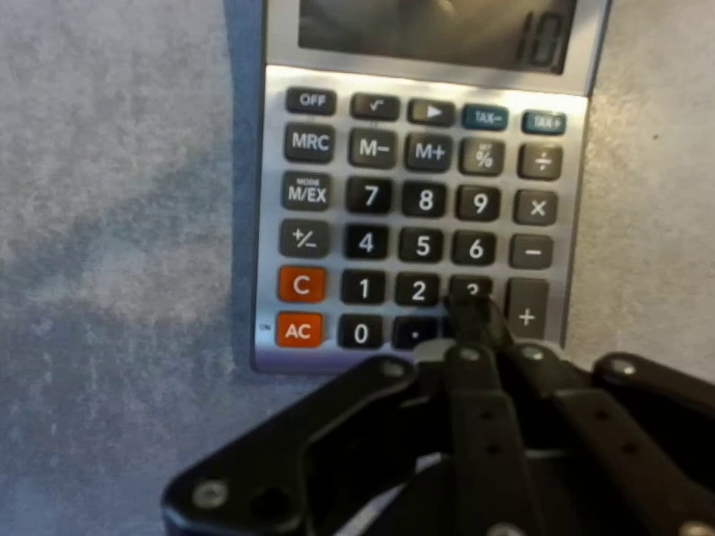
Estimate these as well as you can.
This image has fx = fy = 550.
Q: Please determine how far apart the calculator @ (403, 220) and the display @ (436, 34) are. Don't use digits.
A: two inches
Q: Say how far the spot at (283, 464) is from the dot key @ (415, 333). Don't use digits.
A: three inches
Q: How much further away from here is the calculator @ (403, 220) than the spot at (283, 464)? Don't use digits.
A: three inches
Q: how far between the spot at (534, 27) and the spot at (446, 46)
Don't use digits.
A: one inch
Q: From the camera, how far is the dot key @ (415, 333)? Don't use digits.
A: seven inches
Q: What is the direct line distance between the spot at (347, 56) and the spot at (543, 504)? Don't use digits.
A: five inches
